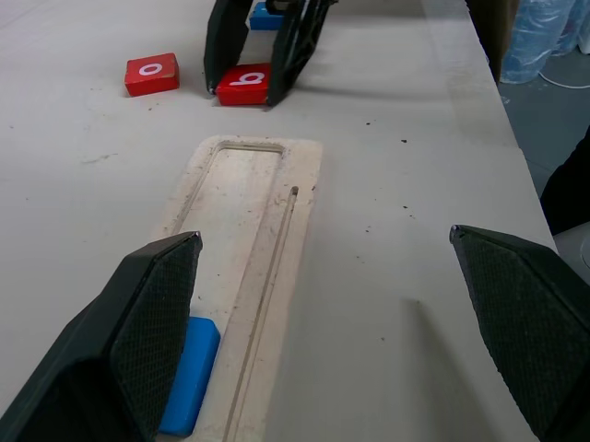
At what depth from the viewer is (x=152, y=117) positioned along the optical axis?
20.1 cm

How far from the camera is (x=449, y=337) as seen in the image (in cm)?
10.7

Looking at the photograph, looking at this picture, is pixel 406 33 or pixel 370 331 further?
pixel 406 33

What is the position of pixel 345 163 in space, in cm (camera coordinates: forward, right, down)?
(16.3, 2.3, -2.7)

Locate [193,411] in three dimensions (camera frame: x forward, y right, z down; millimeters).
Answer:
(93, -26, 49)

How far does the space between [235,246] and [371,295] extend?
5.2 cm

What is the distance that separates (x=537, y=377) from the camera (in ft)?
0.220

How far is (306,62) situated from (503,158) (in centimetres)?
11.7

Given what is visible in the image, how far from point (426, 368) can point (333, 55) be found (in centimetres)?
19.8

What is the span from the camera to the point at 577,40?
3.942ft

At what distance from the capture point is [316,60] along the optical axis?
0.229m

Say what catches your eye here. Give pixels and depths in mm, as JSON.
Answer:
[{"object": "blue block", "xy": [189, 388], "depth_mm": 95}]

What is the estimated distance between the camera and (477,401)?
9.5 cm

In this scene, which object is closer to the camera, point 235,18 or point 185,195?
point 185,195

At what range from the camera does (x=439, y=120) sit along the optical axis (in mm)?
179

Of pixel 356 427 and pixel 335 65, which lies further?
pixel 335 65

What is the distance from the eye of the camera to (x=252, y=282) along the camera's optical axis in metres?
0.120

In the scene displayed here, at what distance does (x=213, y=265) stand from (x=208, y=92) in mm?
128
